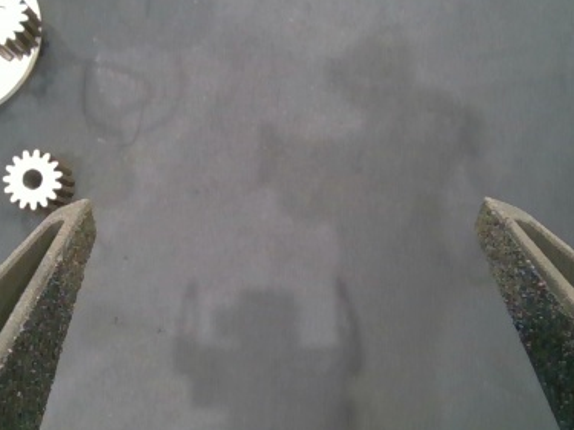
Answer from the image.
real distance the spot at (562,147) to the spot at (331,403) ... 0.25 metres
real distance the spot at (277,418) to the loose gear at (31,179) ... 0.24 metres
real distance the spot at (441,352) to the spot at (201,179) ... 0.21 metres
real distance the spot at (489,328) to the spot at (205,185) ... 0.23 metres
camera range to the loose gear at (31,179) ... 0.34 metres
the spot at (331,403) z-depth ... 0.35 metres
